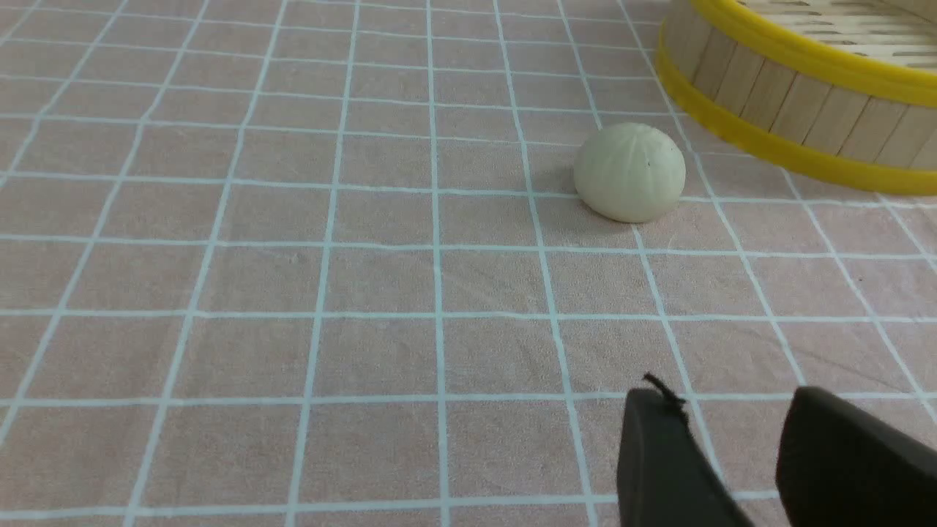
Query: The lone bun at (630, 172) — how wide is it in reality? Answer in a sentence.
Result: The lone bun at (630, 172) has a width of 0.051 metres.
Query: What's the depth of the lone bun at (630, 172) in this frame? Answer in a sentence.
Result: Relative to the camera, the lone bun at (630, 172) sits at a depth of 0.300 metres.
